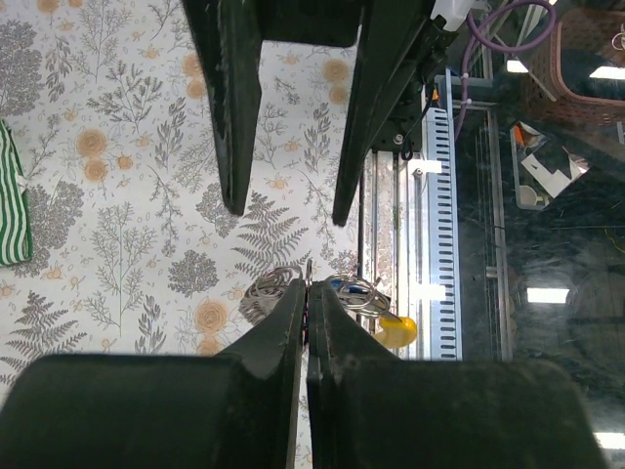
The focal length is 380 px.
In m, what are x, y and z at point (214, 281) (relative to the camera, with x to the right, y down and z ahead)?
(-0.126, 0.053, 0.478)

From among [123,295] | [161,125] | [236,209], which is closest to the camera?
[236,209]

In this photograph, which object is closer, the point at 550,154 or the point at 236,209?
the point at 236,209

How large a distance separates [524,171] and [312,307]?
53.9cm

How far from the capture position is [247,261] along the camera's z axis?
486 mm

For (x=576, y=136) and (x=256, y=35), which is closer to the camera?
(x=256, y=35)

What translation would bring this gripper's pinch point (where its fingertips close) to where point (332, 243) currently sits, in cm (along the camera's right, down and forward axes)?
(2.7, -1.3, 34.9)

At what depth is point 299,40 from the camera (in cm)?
15.9

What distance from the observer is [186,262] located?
0.481 meters

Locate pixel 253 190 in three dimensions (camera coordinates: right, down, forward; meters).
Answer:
(-0.082, -0.066, 0.509)

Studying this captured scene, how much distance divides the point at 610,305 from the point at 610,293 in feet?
0.052

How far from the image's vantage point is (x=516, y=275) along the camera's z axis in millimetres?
503

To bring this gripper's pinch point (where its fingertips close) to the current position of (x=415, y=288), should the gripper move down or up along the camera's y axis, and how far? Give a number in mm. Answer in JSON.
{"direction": "down", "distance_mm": 45}

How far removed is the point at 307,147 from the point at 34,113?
37.6cm

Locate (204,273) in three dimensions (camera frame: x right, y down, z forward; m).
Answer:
(-0.139, 0.042, 0.479)

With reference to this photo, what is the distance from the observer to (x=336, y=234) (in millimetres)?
502

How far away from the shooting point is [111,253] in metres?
0.477

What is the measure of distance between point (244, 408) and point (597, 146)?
2.264 ft

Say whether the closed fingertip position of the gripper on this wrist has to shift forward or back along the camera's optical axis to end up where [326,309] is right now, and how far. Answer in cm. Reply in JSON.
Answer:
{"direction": "back", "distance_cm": 4.2}

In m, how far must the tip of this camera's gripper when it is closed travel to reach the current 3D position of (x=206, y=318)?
0.352

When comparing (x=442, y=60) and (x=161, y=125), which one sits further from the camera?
(x=161, y=125)

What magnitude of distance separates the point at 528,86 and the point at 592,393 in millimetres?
440

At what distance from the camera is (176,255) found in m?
0.482

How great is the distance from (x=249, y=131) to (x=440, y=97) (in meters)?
0.507

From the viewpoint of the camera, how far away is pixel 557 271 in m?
0.508

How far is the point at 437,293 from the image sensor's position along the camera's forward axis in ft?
1.611

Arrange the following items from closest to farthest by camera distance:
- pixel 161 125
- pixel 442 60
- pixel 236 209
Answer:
pixel 236 209 < pixel 442 60 < pixel 161 125
